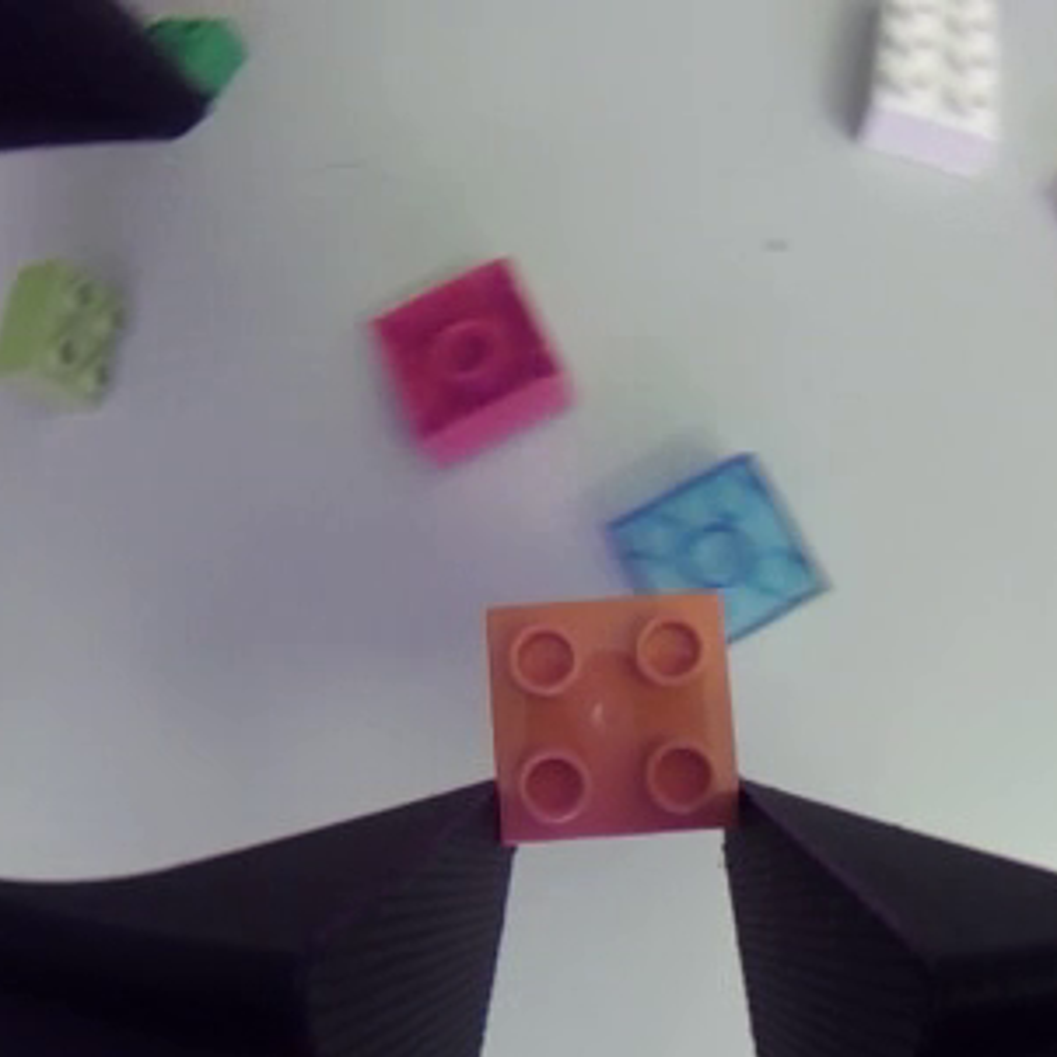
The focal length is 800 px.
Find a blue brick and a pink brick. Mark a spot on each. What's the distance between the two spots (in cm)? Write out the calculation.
Blue brick: at (712, 540), depth ≈ 14.9 cm
Pink brick: at (477, 372), depth ≈ 15.2 cm
Offset in the image plane ≈ 5.7 cm
Depth offset = 15.2 − 14.9 = 0.3 cm
Total distance = √(offset in the image plane² + depth offset²) = √(5.7² + 0.3²) = 5.7 cm
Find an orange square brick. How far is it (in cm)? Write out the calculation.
Pixel: (610, 670)
Edges: (496, 725), (730, 708)
Apparent size = √((730 − 496)² + (725 − 708)²) = 235 px
Physical size ≈ 3.1 cm
Distance = focal length × physical size / apparent size = 800 × 3.1 / 235 = 10.6 cm
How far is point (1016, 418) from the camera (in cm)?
16.8
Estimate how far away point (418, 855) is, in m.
0.070
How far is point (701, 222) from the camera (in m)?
0.177
